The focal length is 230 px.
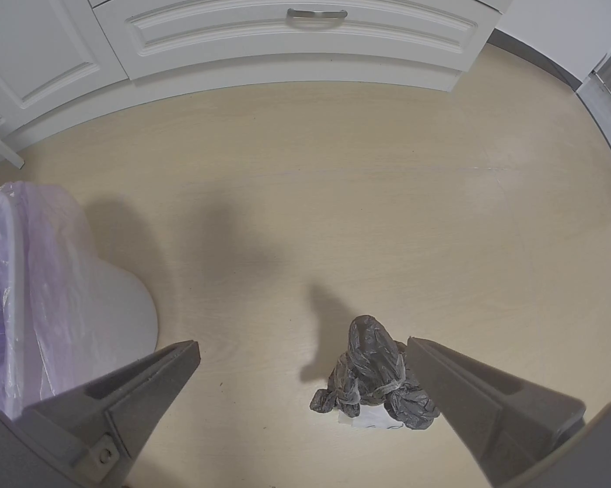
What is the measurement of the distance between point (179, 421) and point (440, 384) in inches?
14.41

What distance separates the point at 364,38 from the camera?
1.116 ft

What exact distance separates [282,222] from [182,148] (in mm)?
255

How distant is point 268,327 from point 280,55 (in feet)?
1.664

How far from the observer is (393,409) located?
0.509ft

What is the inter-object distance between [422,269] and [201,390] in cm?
38.3

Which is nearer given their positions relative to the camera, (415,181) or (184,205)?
(184,205)

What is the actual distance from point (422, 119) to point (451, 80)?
17.6cm

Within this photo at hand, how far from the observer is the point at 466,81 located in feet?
1.722

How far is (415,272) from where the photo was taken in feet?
1.129

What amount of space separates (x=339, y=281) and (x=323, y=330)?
74 mm

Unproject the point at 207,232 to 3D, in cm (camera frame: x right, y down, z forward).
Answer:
(-15.6, -1.8, 34.3)

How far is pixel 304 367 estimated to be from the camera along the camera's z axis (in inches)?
11.66

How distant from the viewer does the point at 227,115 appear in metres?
0.411

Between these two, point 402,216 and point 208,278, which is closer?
point 208,278

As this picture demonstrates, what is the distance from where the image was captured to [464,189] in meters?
0.398

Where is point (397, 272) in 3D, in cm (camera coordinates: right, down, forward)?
(14.4, 4.6, 34.2)

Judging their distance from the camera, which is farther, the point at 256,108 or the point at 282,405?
the point at 256,108

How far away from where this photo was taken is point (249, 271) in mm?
330

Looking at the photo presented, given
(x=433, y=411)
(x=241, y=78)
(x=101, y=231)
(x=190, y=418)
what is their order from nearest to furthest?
(x=433, y=411), (x=190, y=418), (x=101, y=231), (x=241, y=78)

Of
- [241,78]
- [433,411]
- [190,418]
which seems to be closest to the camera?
[433,411]

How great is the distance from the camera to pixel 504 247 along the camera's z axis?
36.9 centimetres

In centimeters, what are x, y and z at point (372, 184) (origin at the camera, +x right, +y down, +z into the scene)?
(11.8, -10.4, 38.3)
